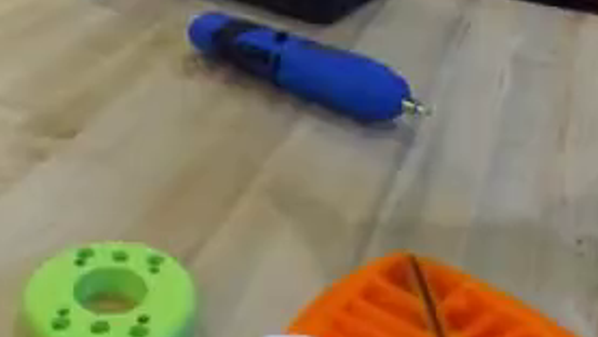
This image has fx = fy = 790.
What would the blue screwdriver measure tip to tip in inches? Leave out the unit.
8.4
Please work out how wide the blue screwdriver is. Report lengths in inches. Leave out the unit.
1.7
